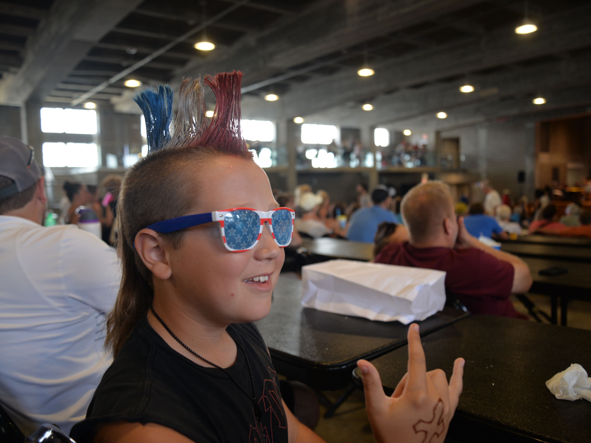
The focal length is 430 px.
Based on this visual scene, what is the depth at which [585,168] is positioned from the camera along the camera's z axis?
17840 millimetres

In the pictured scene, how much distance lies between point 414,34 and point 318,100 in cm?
403

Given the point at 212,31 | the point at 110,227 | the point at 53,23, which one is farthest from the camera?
the point at 212,31

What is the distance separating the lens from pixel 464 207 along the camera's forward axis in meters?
7.46

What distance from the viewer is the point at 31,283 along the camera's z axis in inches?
48.4

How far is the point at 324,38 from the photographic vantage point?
278 inches

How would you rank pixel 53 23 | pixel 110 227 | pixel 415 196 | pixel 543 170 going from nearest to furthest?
1. pixel 415 196
2. pixel 110 227
3. pixel 53 23
4. pixel 543 170

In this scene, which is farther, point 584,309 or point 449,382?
point 584,309

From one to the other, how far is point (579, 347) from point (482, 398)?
1.76 ft

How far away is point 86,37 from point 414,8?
4913mm

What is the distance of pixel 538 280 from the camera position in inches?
96.0

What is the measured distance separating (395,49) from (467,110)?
7.33 meters

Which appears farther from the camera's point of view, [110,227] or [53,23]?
[53,23]

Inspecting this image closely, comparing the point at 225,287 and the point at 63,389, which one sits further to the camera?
the point at 63,389

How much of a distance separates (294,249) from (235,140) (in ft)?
9.86

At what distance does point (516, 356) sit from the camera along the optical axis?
4.25 ft

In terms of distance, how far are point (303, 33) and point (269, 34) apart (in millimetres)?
1014

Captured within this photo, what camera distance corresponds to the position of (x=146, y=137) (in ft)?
3.15

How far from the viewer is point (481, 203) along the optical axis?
5.77m

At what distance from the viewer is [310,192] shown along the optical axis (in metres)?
6.18

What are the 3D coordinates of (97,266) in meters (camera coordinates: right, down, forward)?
(-0.60, 0.14, 1.29)

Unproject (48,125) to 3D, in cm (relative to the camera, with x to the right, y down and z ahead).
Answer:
(-820, -318, 1408)

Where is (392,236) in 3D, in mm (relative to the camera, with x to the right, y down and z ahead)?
(680, 102, 3036)
